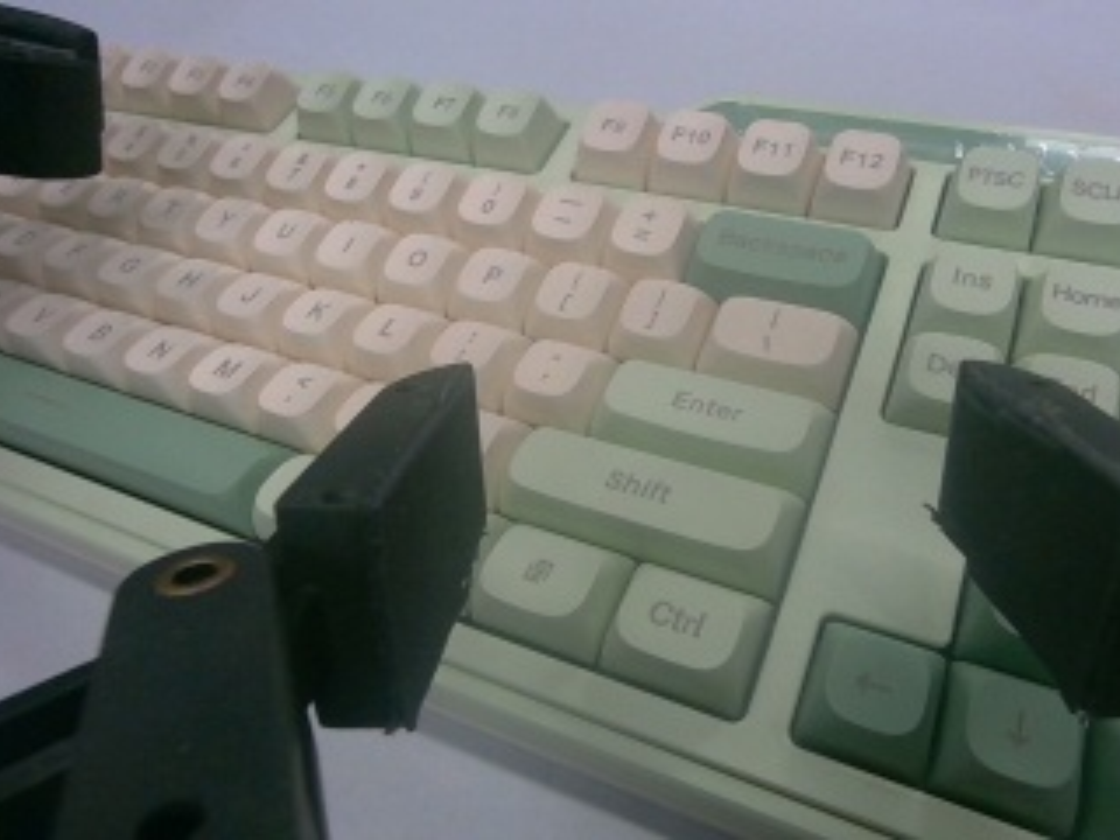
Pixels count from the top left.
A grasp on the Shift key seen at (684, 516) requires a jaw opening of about 1.7 centimetres.
